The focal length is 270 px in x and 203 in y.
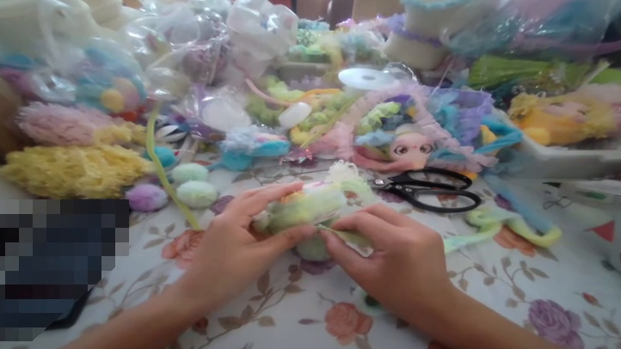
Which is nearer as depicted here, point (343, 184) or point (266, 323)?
point (266, 323)

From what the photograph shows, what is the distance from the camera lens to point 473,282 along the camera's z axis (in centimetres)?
23.7

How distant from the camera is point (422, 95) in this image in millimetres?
388

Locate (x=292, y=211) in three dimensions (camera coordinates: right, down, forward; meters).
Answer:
(-0.016, 0.043, 0.228)

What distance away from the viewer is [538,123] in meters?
0.359

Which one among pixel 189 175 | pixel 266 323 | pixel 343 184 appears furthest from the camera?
pixel 189 175

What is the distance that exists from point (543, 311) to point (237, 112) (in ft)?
1.551

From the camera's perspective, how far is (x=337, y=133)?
36.6cm

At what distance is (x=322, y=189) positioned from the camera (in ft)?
0.793

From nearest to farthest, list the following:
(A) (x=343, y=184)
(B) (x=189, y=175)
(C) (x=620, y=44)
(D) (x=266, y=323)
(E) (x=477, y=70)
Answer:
1. (D) (x=266, y=323)
2. (A) (x=343, y=184)
3. (B) (x=189, y=175)
4. (C) (x=620, y=44)
5. (E) (x=477, y=70)

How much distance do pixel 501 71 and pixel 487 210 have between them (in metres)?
0.312

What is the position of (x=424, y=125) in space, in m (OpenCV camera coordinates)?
(0.150, -0.084, 0.364)

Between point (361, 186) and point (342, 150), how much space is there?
9.1cm

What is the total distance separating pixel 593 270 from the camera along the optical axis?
0.255 meters

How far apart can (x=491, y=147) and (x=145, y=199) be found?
0.412 meters

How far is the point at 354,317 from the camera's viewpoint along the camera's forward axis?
0.678ft

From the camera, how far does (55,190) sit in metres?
0.275

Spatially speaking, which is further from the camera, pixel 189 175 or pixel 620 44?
pixel 620 44

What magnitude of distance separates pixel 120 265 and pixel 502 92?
602 mm

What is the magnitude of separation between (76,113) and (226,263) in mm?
271

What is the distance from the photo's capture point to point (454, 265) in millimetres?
251

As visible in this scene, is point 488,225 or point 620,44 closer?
point 488,225

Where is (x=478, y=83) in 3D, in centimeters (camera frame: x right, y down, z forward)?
(27.7, -19.5, 46.3)
